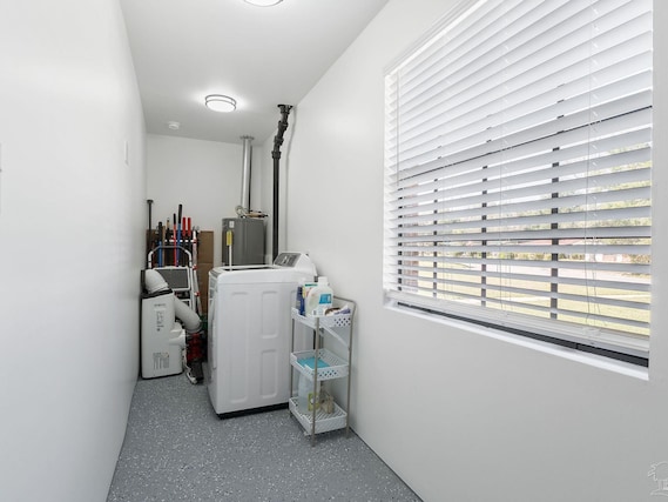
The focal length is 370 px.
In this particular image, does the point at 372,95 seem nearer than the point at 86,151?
No

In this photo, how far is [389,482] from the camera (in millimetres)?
1939

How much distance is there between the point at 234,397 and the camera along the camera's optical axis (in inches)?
106

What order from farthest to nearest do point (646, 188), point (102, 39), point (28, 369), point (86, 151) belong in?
point (102, 39) > point (86, 151) > point (646, 188) > point (28, 369)

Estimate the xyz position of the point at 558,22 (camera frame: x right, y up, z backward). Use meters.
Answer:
(0.73, 0.74, -1.20)

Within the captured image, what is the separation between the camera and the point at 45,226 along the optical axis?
954 mm

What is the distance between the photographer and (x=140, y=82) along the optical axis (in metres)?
3.17

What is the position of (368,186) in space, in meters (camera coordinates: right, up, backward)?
(0.21, 0.40, -2.29)

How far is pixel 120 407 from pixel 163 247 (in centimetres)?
247

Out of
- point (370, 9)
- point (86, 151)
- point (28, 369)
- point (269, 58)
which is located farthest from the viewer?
point (269, 58)

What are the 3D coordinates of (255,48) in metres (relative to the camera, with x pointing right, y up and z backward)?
(-0.54, 1.40, -2.60)

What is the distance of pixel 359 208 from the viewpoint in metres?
2.39

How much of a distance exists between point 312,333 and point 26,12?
247 centimetres

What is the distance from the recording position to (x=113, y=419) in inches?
77.3

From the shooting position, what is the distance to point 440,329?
1678 mm

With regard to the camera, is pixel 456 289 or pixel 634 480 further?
pixel 456 289

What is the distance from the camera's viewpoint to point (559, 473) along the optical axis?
116 cm

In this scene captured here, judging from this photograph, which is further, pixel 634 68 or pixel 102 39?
pixel 102 39

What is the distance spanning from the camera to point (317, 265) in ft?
10.0

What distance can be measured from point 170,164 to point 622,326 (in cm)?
482

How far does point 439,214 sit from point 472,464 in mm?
1057

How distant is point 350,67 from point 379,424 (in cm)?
229

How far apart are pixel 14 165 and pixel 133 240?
8.21 ft
